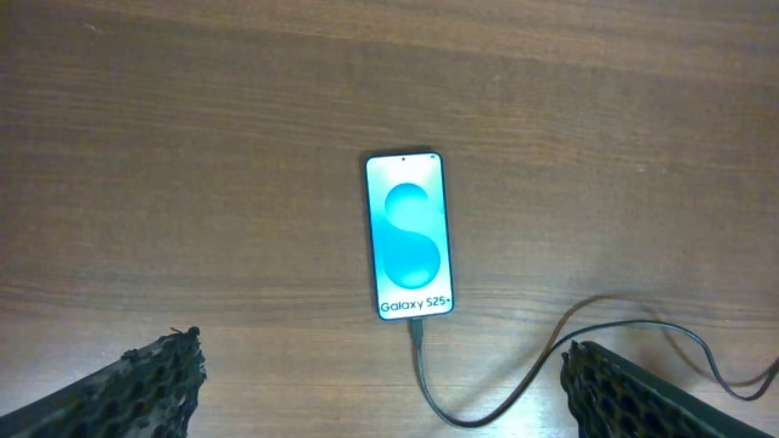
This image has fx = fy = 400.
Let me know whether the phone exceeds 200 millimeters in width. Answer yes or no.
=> No
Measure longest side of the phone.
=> Somewhere around 158 millimeters.
